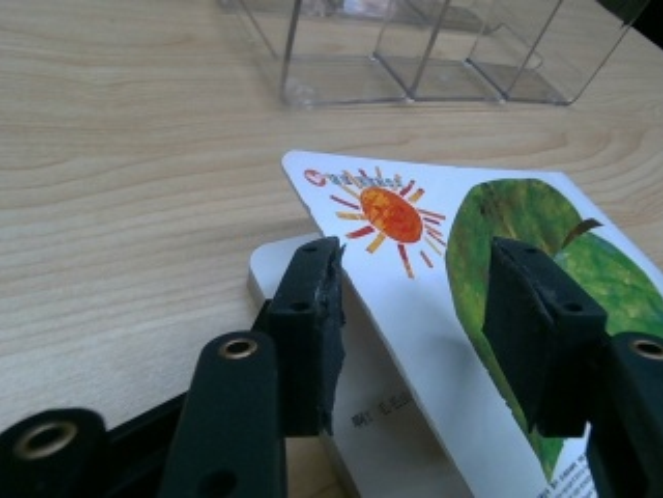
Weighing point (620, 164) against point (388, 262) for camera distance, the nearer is point (388, 262).
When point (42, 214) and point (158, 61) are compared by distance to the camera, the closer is point (42, 214).
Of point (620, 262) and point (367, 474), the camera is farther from point (620, 262).
